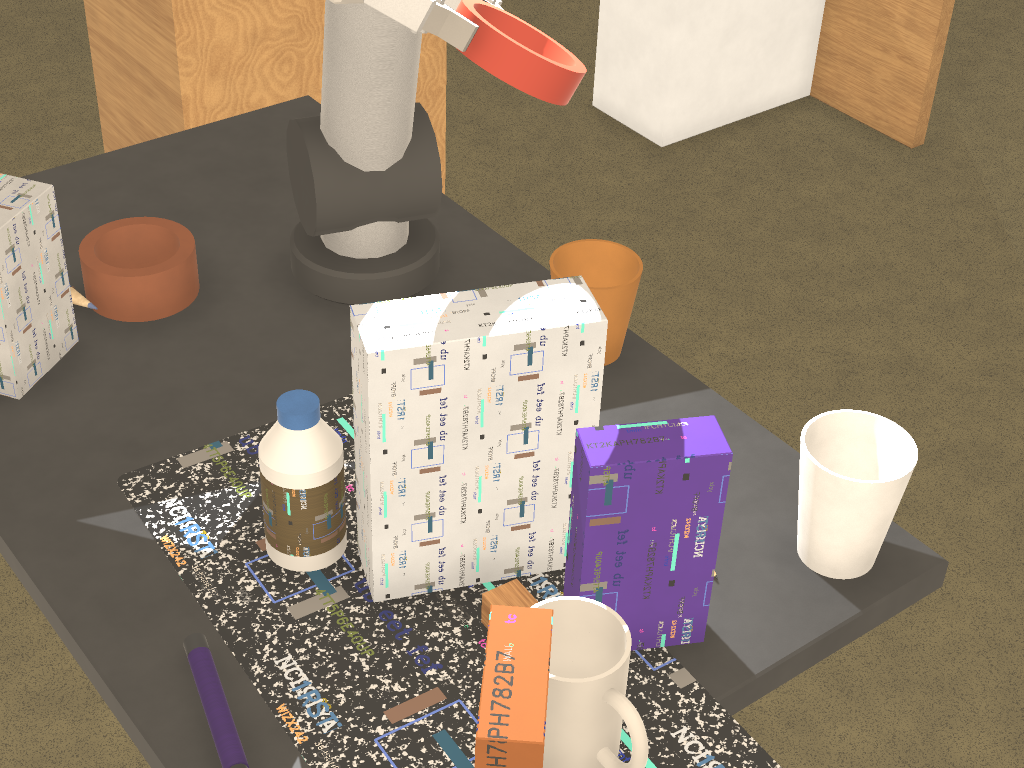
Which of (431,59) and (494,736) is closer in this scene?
(494,736)

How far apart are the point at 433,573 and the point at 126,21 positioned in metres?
1.468

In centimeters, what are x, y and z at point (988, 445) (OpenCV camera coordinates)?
(70.0, 9.0, 227.5)

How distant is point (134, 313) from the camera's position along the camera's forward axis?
1.378 m

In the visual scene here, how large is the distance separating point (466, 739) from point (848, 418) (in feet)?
1.217

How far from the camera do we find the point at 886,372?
2.413m

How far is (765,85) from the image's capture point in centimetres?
307.0

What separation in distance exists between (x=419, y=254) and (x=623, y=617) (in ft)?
1.594

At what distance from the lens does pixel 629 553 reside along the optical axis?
1.026 meters

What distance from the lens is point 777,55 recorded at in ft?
9.992

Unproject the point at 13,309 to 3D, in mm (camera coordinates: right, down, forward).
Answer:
(-402, -60, 1248)

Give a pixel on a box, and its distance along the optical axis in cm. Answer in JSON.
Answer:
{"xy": [470, 431], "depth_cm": 104.2}

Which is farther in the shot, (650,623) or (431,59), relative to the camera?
(431,59)

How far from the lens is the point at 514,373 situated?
1.023 metres

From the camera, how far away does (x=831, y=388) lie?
2374 millimetres

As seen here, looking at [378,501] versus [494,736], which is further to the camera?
[378,501]

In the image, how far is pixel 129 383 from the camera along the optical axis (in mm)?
1311

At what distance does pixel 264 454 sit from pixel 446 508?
0.135 m
